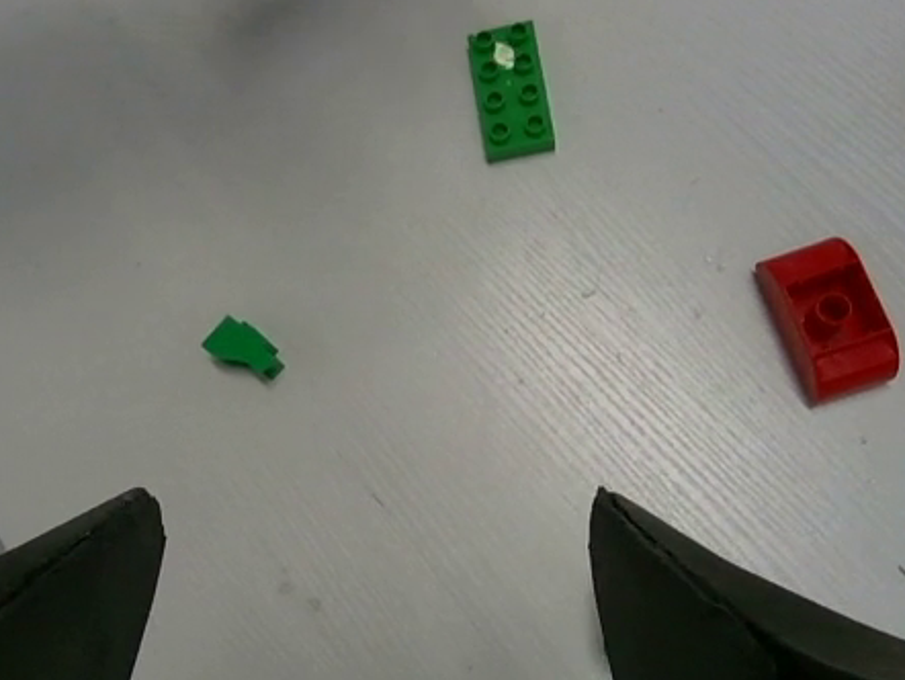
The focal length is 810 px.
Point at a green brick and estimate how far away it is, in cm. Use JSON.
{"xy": [514, 111], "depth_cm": 36.5}
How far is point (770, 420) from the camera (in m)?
0.33
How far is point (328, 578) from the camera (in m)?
0.35
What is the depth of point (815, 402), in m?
0.32
